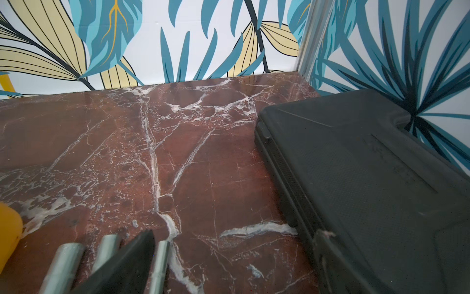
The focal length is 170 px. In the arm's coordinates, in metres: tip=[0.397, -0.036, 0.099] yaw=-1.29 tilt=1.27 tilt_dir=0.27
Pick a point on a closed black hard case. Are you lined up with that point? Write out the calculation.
Closed black hard case: at (369, 190)
Spot straight below the gripper: (231, 273)
Error right in the picture ≈ 0.118 m
Error up in the picture ≈ 0.044 m
Picture right, in the arm's axes = (cos(yaw), sin(yaw)) = (cos(-1.29), sin(-1.29)) = (0.277, -0.961)
Picture up, in the arm's axes = (-sin(yaw), cos(yaw)) = (0.961, 0.277)
Move = error right × picture right + error up × picture up = 0.118 × (0.277, -0.961) + 0.044 × (0.961, 0.277) = (0.075, -0.101) m
Target = tip + move = (0.397, -0.036) + (0.075, -0.101) = (0.472, -0.137) m
Length of the move = √(0.075² + (-0.101)²) = 0.126 m
Lined up (within 0.02 m)? 0.126 ≥ 0.02, so no
